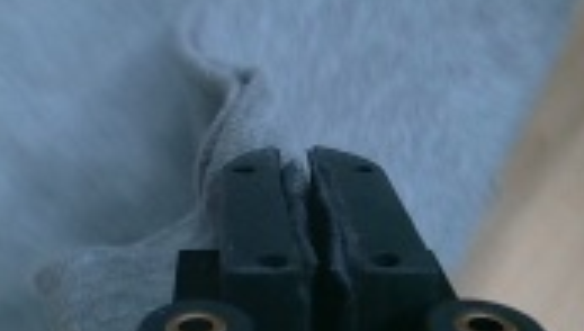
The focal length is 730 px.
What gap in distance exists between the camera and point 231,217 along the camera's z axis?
8.8cm

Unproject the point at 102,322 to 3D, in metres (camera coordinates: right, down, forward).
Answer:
(-0.027, 0.022, 0.101)

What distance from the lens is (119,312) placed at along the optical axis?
10.2cm

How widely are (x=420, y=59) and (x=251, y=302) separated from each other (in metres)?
0.106

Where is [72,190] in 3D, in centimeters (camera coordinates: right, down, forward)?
(-5.1, 0.6, 16.4)

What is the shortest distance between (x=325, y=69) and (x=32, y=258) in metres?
0.075

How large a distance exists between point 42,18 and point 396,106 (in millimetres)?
102

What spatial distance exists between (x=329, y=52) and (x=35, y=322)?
85mm

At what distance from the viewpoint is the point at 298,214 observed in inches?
3.85

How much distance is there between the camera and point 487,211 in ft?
0.735

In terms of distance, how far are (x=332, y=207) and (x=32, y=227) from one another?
8.9cm

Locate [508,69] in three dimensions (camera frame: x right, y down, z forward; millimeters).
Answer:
(50, -22, 175)

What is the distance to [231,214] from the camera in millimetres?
89

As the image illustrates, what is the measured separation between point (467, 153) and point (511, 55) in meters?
0.028

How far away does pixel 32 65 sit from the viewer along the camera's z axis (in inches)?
7.29

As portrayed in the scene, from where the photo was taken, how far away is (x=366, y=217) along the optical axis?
0.288ft

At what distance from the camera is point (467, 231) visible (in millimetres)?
162

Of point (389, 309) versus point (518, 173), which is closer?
point (389, 309)

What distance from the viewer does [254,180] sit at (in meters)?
0.097
